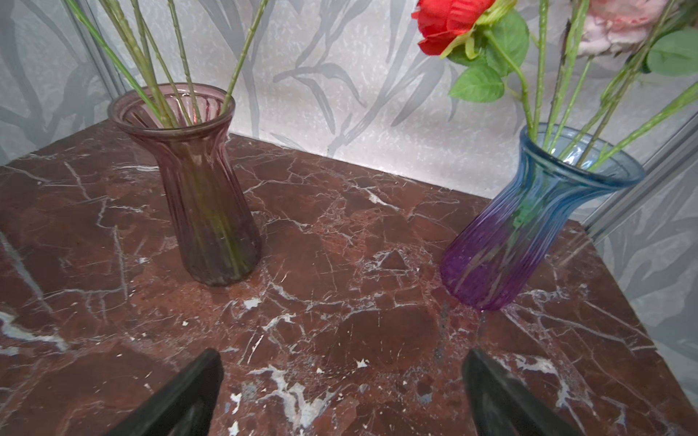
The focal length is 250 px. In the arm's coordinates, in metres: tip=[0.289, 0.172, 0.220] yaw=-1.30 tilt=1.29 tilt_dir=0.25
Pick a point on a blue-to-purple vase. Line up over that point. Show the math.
Blue-to-purple vase: at (521, 242)
Going straight down, the gripper lands: below the image
Offset right in the image ≈ 0.218 m
Offset up in the image ≈ 0.154 m
Image right, in the arm's axes = (cos(yaw), sin(yaw)) = (cos(-1.30), sin(-1.30)) = (0.267, -0.964)
Image up, in the arm's axes = (-sin(yaw), cos(yaw)) = (0.964, 0.267)
Move = offset right × image right + offset up × image up = 0.218 × (0.267, -0.964) + 0.154 × (0.964, 0.267) = (0.207, -0.169) m
Goal = tip + move = (0.289, 0.172) + (0.207, -0.169) = (0.496, 0.003) m
Distance to move = √(0.207² + (-0.169)²) = 0.267 m
Lined up already (within 0.02 m)? 0.267 ≥ 0.02, so no
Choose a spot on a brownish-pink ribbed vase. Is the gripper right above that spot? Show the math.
Brownish-pink ribbed vase: at (204, 211)
Going straight down, the gripper lands: below the image
Offset right in the image ≈ -0.137 m
Offset up in the image ≈ 0.165 m
Image right, in the arm's axes = (cos(yaw), sin(yaw)) = (cos(-1.30), sin(-1.30)) = (0.267, -0.964)
Image up, in the arm's axes = (-sin(yaw), cos(yaw)) = (0.964, 0.267)
Move = offset right × image right + offset up × image up = -0.137 × (0.267, -0.964) + 0.165 × (0.964, 0.267) = (0.122, 0.176) m
Goal = tip + move = (0.289, 0.172) + (0.122, 0.176) = (0.411, 0.348) m
Distance to move = √(0.122² + 0.176²) = 0.214 m
Lined up (within 0.02 m)? 0.214 ≥ 0.02, so no
